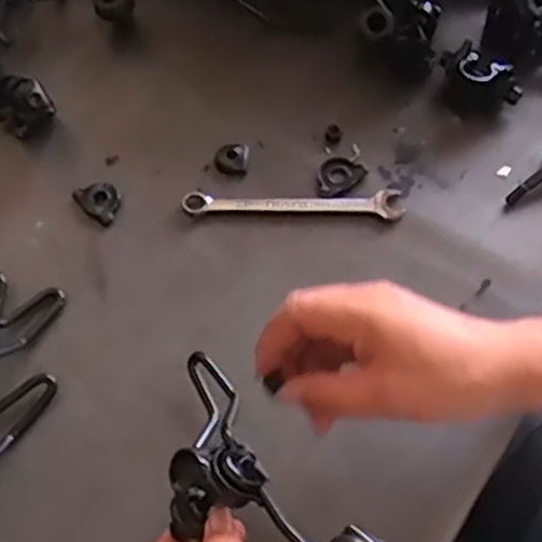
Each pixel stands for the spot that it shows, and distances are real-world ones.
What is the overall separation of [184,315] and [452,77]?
286 millimetres

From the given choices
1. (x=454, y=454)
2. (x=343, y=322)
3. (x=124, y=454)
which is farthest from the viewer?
(x=124, y=454)

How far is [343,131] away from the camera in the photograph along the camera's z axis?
57.8cm

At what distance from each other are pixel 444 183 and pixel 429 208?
0.092 feet

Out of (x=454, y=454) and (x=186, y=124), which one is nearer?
(x=454, y=454)

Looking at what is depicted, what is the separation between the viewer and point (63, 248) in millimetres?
550

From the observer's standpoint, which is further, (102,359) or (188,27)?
(188,27)

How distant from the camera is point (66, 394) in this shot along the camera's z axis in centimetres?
49.9

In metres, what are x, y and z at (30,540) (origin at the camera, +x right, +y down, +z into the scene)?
(-0.155, 0.174, 0.469)

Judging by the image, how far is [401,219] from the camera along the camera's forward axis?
0.538 metres

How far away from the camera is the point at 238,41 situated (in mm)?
635

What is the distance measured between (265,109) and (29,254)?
0.728 feet

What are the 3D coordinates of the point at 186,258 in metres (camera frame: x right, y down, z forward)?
(-0.063, -0.010, 0.537)

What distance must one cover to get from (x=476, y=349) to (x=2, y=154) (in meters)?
0.421

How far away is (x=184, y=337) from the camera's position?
0.506 m

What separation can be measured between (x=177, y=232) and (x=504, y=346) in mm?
266

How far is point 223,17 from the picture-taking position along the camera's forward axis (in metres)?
0.649

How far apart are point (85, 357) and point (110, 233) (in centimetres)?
10.2

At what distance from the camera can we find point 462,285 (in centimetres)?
51.1

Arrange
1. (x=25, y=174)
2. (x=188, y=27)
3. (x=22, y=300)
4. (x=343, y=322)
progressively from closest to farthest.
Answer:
(x=343, y=322) < (x=22, y=300) < (x=25, y=174) < (x=188, y=27)

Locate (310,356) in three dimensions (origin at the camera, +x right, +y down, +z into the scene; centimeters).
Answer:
(2.4, 5.0, 42.4)

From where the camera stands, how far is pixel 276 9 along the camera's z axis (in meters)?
0.625
